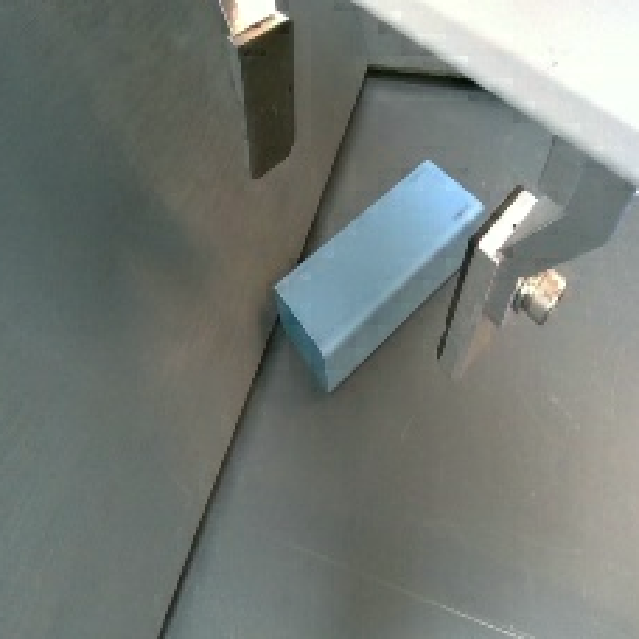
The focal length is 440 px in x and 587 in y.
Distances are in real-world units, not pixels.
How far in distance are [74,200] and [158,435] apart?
0.074 metres

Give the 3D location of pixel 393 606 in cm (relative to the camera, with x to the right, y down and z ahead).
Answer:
(2.7, 8.0, 16.0)

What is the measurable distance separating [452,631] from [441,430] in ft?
0.196

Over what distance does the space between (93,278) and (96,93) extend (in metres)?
0.059

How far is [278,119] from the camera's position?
170 millimetres

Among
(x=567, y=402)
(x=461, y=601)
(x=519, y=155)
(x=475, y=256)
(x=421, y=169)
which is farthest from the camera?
(x=519, y=155)

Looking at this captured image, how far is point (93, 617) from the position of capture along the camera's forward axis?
0.145 m

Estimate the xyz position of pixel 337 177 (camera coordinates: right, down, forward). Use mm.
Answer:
(11, -66, 274)

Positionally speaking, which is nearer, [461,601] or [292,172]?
[461,601]

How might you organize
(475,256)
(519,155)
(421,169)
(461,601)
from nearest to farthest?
(475,256)
(461,601)
(421,169)
(519,155)

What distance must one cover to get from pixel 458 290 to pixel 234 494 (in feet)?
0.384

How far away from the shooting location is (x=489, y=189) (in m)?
0.256

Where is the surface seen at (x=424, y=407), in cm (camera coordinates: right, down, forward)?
(4.7, 3.0, 19.5)

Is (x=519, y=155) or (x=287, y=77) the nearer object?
(x=287, y=77)

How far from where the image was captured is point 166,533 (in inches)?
6.51

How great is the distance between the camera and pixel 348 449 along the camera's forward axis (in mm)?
190

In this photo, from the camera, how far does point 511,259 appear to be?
0.105 meters

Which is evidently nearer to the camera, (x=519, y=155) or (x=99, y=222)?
(x=99, y=222)

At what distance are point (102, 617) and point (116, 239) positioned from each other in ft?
0.338

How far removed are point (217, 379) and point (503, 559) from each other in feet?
0.415

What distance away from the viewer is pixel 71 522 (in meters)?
0.146

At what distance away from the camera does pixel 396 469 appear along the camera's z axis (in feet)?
0.603

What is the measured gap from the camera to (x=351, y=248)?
210 mm
